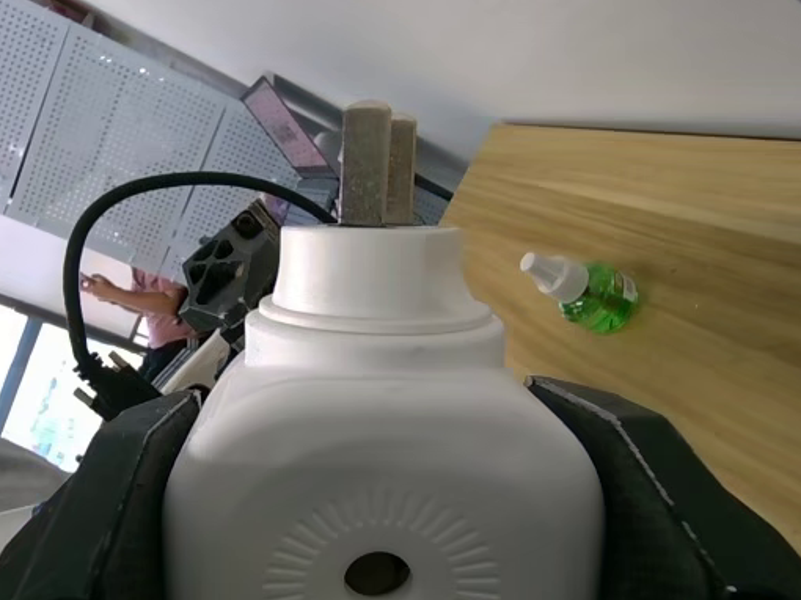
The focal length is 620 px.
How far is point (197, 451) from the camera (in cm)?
7.6
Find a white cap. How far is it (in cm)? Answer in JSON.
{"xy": [561, 278], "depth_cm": 39.6}
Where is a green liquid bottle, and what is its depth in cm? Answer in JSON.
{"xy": [597, 296], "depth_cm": 40.5}
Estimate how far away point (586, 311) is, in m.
0.412
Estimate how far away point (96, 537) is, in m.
0.063
